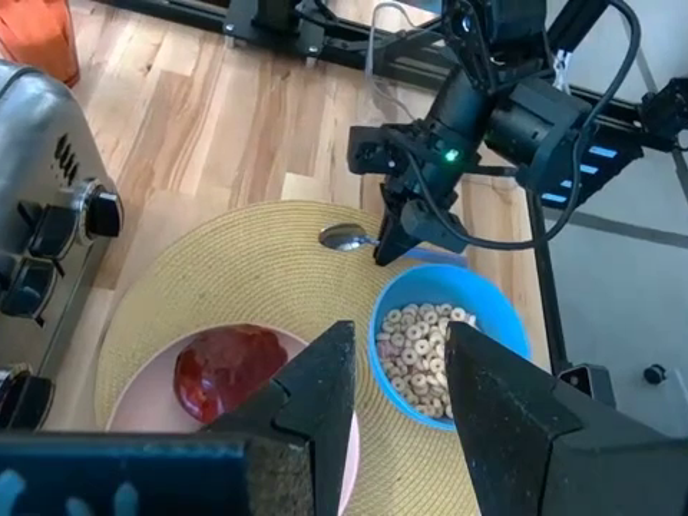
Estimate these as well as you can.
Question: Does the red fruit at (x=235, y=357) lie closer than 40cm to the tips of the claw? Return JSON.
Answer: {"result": true}

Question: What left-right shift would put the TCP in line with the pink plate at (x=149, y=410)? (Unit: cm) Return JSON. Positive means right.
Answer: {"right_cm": -18.3}

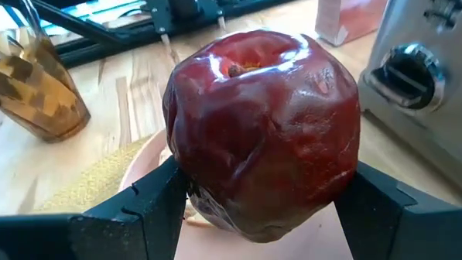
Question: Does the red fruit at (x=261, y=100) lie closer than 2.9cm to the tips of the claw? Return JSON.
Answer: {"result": false}

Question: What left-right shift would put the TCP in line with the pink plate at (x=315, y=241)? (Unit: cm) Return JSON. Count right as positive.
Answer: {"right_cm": 4.7}

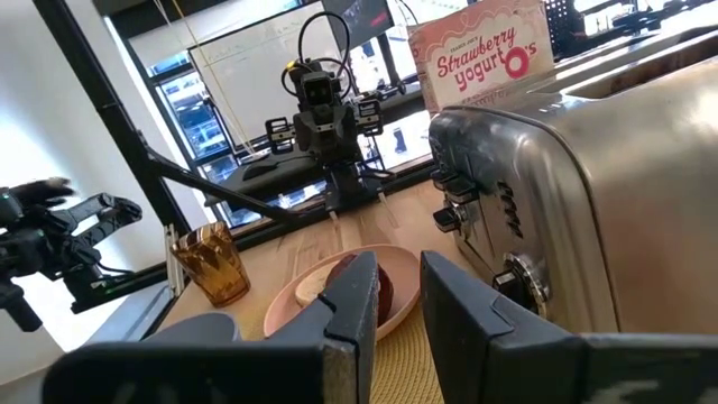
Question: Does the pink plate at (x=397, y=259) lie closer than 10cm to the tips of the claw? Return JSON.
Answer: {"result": false}

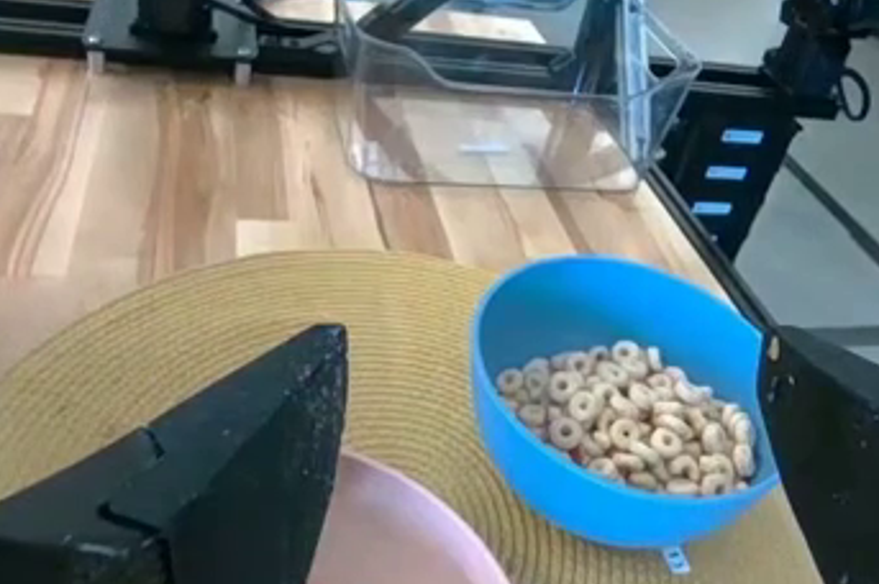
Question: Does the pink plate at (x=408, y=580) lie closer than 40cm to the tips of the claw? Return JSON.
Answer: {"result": true}

